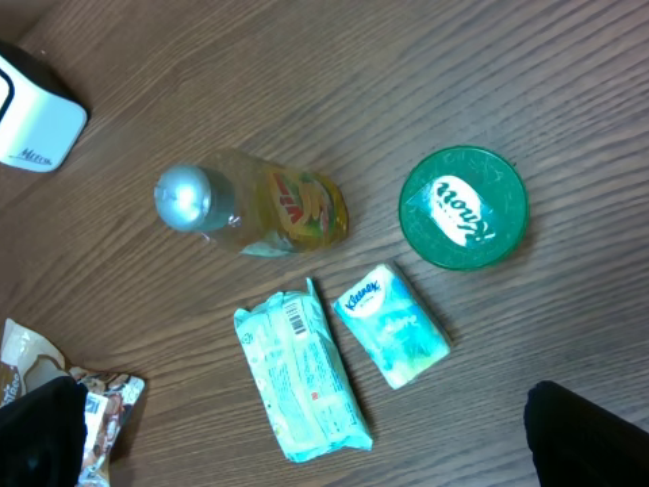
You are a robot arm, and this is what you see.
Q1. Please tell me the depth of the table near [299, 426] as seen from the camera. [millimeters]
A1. Estimated at 330 mm.

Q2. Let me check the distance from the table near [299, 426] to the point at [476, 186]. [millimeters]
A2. About 221 mm apart.

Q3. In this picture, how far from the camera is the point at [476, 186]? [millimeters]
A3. Looks like 222 mm.

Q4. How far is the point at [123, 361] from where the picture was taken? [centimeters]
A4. The point at [123, 361] sits about 43.3 cm away.

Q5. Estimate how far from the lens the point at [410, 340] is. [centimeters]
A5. Somewhere near 29.3 cm.

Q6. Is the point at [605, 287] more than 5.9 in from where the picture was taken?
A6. yes

